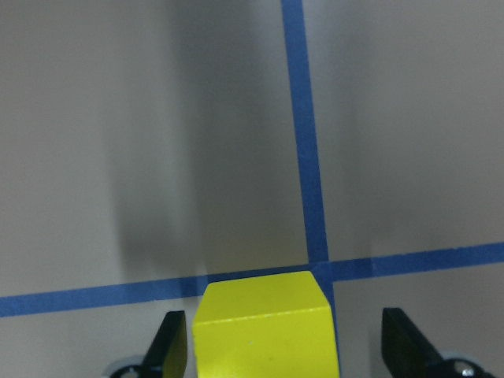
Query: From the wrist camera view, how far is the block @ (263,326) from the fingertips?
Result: 3.6 centimeters
